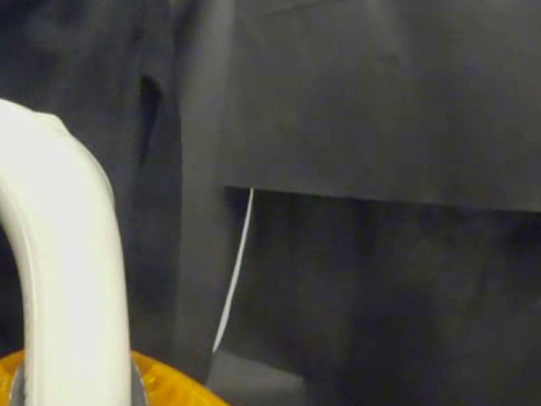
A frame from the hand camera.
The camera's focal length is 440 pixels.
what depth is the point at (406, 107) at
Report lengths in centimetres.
Around 62.0 cm.
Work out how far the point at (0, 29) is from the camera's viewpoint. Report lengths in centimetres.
Around 19.1 cm.
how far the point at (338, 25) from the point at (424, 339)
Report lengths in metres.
Around 0.592 m.
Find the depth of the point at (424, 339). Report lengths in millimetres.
Around 639 mm.
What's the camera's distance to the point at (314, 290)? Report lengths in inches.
Around 31.5 in.
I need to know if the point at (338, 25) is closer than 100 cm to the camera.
Yes.
